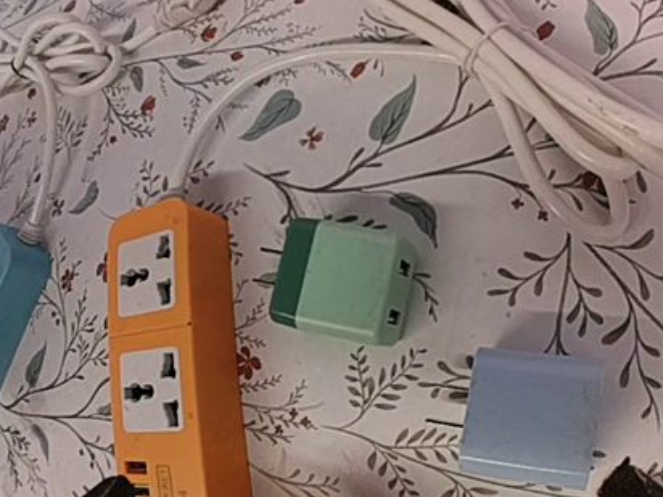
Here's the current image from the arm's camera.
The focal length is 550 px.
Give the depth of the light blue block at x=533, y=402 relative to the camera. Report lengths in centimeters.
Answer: 15.5cm
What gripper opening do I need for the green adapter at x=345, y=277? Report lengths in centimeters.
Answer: 4.7cm
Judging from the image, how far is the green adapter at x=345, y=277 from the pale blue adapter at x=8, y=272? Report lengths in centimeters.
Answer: 21.1cm
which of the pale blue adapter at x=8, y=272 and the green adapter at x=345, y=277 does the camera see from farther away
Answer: the pale blue adapter
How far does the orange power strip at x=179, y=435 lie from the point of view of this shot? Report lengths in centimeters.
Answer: 19.4cm
